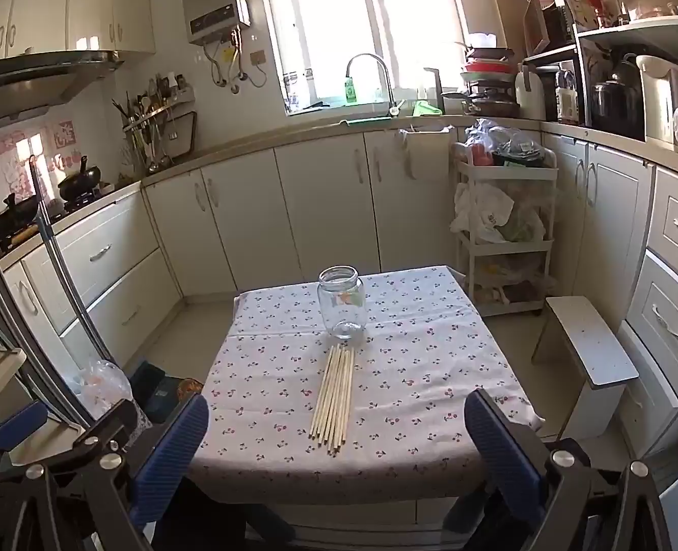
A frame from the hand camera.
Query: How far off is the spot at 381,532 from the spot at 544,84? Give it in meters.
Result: ~1.74 metres.
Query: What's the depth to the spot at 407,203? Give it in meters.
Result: ~1.23 metres.
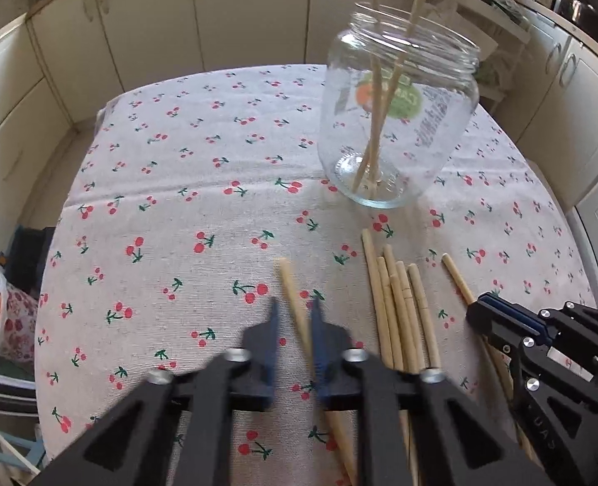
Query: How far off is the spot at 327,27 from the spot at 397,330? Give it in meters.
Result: ~0.90 metres.
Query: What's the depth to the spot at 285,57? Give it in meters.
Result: ~0.72 metres.
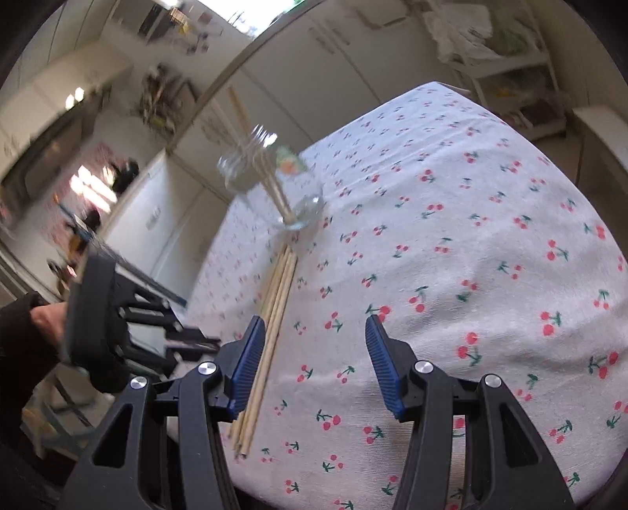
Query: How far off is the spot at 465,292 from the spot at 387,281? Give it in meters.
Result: ~0.06 metres.
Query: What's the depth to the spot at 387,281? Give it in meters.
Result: ~0.16 metres.
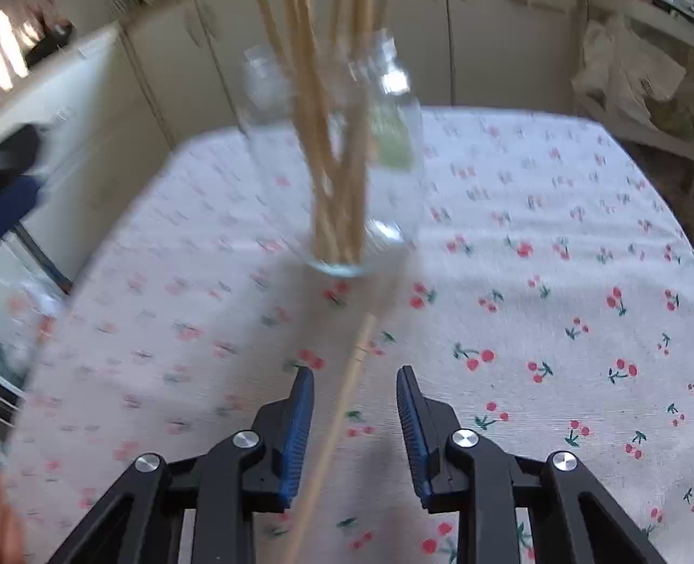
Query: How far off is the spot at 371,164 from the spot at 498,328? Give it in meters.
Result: ~0.09 metres.
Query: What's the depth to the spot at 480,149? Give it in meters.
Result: ~0.24 metres.
